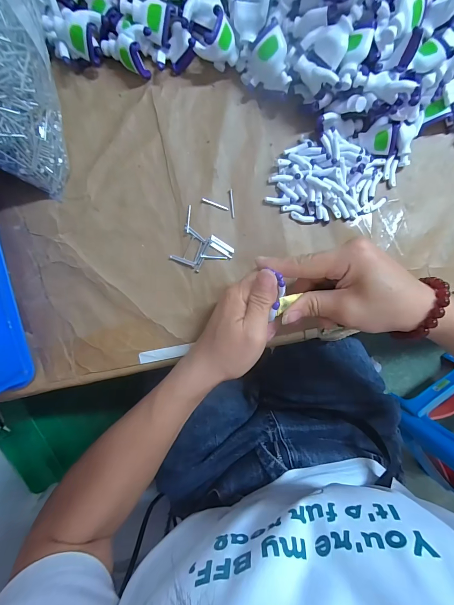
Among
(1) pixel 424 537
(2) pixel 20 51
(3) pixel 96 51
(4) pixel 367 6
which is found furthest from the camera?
(3) pixel 96 51

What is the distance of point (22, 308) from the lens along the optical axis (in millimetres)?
298

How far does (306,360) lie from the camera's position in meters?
0.352

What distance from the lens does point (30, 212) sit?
0.293 m

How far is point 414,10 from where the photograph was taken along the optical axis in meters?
0.239

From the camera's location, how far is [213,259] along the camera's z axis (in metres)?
0.292

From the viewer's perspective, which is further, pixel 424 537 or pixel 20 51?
pixel 20 51

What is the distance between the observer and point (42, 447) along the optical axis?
0.533 meters

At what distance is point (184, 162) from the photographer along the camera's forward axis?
288 millimetres

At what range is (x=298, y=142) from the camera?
0.949ft

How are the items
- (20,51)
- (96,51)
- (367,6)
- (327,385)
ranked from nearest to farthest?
1. (20,51)
2. (367,6)
3. (96,51)
4. (327,385)

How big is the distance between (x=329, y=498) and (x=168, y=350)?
186 millimetres

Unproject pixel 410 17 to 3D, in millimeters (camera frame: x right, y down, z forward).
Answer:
(139, -213, 239)

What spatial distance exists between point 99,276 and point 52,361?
0.317ft

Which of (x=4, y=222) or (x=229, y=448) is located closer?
(x=4, y=222)

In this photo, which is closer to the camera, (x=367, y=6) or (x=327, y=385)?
(x=367, y=6)

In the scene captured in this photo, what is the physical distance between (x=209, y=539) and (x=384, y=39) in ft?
1.332

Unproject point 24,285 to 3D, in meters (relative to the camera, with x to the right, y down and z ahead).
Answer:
(-0.195, -0.015, 0.300)

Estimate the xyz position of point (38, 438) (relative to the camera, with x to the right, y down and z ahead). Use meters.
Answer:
(-0.329, 0.240, 0.526)

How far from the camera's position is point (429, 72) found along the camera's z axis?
0.257 metres

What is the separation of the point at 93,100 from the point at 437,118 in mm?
312

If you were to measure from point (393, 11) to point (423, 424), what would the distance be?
1045mm

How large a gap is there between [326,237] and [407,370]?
0.999 metres
